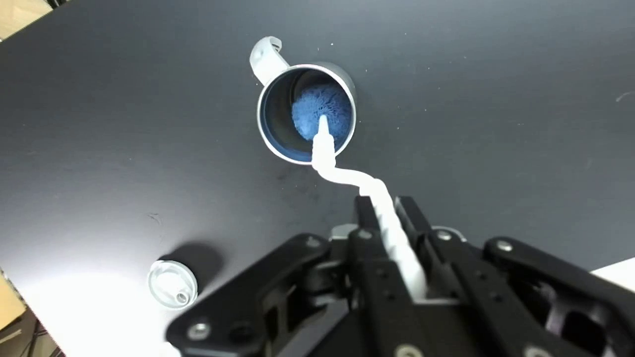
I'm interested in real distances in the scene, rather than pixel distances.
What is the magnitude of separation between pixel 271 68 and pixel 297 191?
0.625 feet

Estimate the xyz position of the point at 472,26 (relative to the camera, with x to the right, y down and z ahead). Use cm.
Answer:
(20.6, -20.8, 49.1)

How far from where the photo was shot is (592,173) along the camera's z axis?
0.541 m

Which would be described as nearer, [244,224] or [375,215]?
[375,215]

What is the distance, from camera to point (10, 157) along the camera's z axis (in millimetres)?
601

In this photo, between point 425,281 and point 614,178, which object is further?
point 614,178

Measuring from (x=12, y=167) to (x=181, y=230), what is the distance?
0.972 ft

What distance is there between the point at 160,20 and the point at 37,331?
1.584m

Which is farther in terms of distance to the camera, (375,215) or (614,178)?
(614,178)

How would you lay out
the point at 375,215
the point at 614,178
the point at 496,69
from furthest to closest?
the point at 614,178 > the point at 496,69 > the point at 375,215

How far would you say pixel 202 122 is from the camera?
557mm

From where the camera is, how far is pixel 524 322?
0.078 metres

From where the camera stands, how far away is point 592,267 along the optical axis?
0.587 meters

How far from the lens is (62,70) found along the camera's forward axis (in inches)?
21.66

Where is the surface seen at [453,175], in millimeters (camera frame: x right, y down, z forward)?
(203, -8, 553)

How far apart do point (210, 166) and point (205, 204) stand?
0.065 meters

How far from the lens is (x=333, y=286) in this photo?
12.3cm

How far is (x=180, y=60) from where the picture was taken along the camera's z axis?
20.97 inches

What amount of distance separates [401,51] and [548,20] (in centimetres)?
19.4

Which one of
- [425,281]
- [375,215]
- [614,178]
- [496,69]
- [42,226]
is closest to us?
[425,281]

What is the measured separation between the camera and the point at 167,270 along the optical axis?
626 millimetres

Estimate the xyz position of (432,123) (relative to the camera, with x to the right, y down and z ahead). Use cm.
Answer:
(16.5, -8.3, 53.1)

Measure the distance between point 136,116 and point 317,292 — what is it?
54.1 centimetres
